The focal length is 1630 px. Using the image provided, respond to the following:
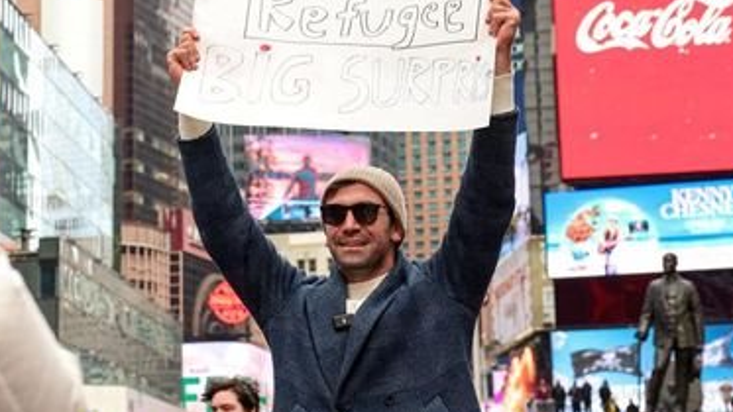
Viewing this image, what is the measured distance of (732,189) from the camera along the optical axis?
63.6 metres

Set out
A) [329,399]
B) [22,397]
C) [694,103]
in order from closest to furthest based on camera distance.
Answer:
[22,397] → [329,399] → [694,103]

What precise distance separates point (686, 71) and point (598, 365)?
43.2 ft

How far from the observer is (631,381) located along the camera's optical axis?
2657 inches

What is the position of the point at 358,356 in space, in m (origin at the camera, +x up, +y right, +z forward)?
(-0.39, -0.02, 4.19)

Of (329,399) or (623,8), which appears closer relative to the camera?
(329,399)

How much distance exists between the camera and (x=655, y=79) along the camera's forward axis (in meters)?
62.9

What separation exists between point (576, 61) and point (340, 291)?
195 feet

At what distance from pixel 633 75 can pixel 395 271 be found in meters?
59.7

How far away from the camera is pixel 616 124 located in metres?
63.5

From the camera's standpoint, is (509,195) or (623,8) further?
(623,8)

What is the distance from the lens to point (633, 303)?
66.5m

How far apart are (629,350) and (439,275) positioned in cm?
6396

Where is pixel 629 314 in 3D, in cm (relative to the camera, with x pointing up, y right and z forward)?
(-445, 1075, 6670)

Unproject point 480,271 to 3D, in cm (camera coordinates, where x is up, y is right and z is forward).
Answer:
(-18, 30, 436)

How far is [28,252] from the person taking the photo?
78.2 metres

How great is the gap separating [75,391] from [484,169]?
2335mm

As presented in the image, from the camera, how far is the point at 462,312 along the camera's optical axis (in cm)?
430

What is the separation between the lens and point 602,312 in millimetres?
66865

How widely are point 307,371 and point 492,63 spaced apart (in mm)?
1100

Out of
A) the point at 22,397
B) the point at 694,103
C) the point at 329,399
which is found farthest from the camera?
the point at 694,103

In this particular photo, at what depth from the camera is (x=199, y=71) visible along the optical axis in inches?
192

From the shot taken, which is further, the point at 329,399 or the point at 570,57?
the point at 570,57
